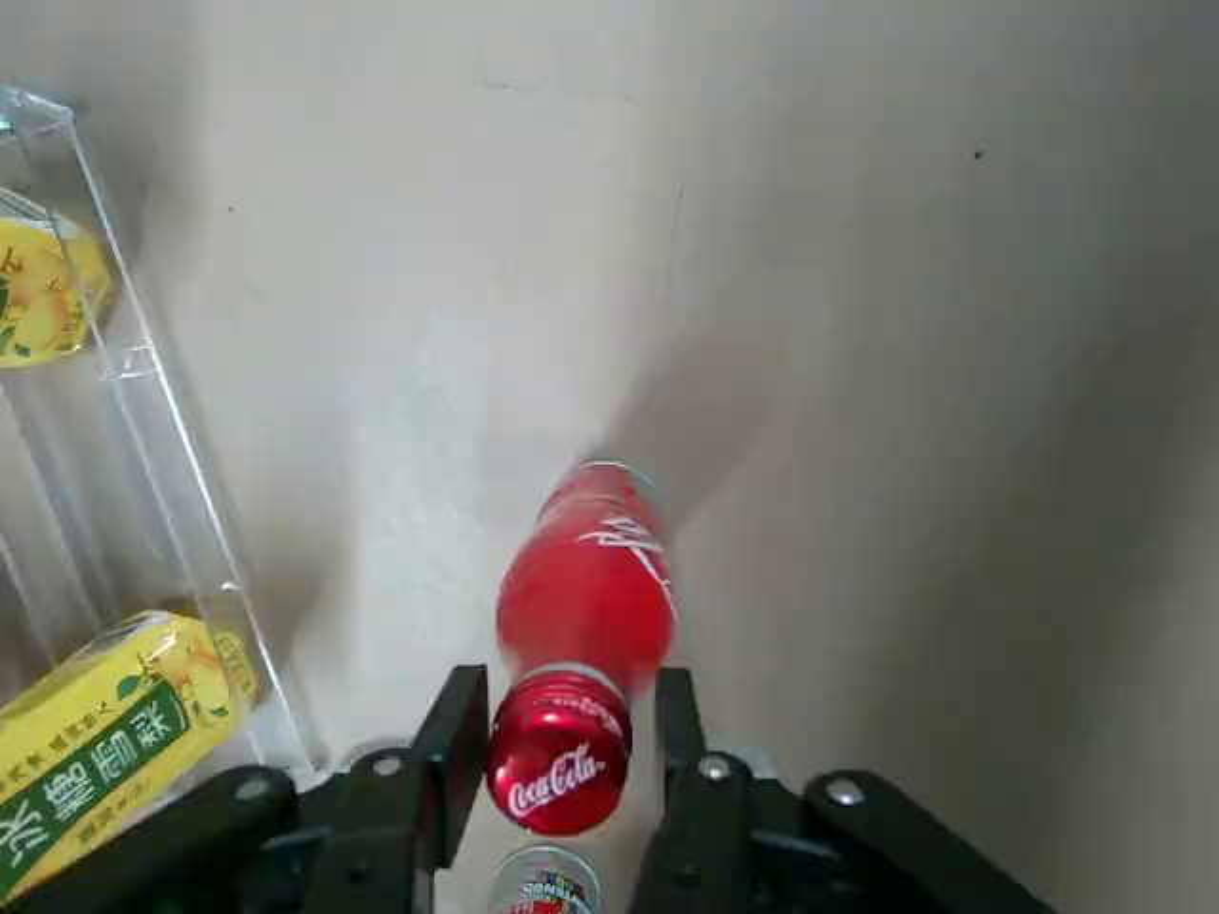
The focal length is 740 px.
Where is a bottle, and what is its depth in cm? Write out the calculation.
Position in the image: (543, 876)
Edge pixels: (496, 879), (597, 879)
Apparent span = 597 − 496 = 101 px
True span ≈ 4.8 cm
Distance = focal length × true span / apparent span = 740 × 4.8 / 101 = 35.2 cm
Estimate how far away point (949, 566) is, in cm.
31.8
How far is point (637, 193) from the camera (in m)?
0.294
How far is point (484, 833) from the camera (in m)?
0.354
